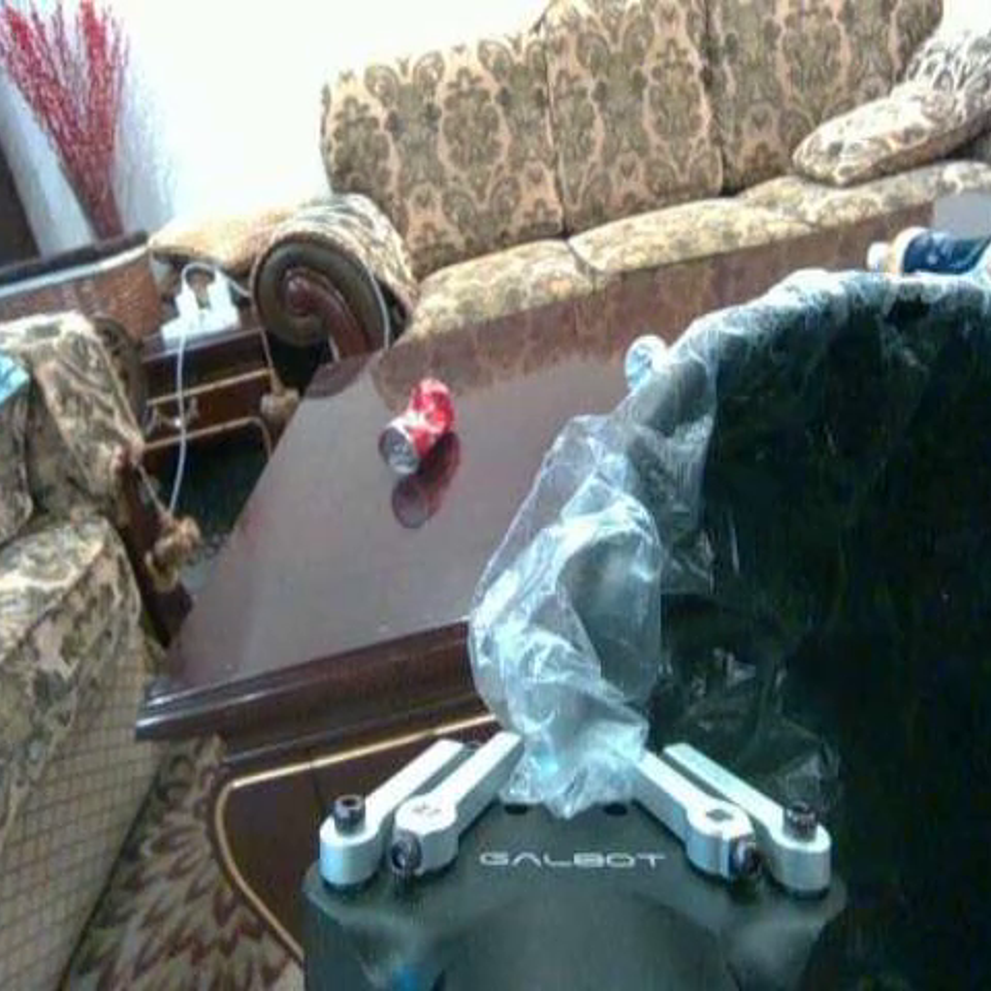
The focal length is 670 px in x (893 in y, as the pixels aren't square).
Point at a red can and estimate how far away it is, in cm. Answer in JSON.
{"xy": [409, 438], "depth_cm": 77.4}
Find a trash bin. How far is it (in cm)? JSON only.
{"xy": [853, 558], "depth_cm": 21.2}
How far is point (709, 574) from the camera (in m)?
0.206
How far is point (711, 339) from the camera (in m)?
0.182
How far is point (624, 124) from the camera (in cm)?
209.7
